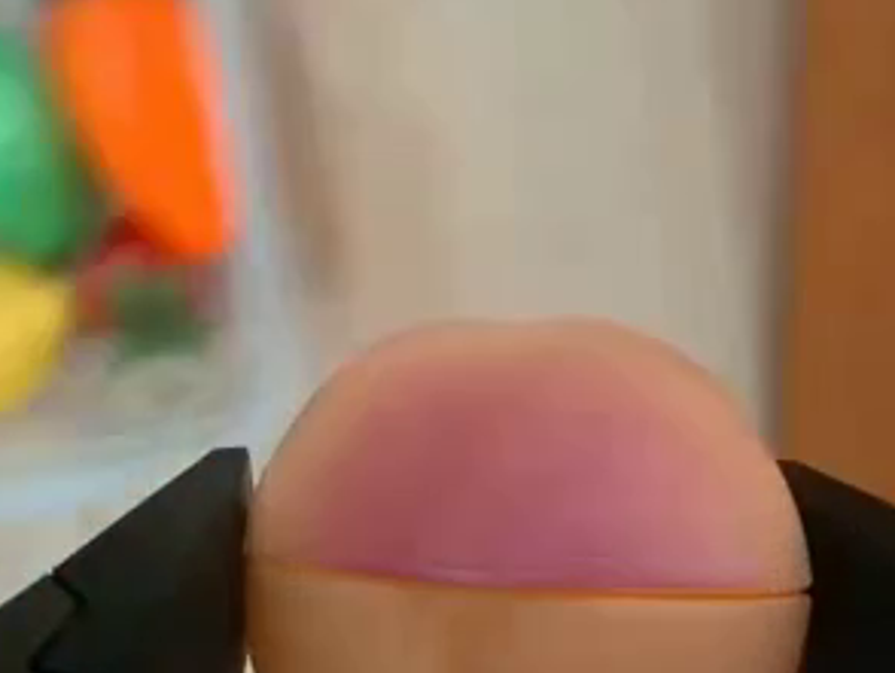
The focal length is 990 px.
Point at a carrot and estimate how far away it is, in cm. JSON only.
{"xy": [123, 47], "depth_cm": 22.9}
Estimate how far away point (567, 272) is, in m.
0.277
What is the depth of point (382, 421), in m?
0.086
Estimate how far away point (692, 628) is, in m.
0.078
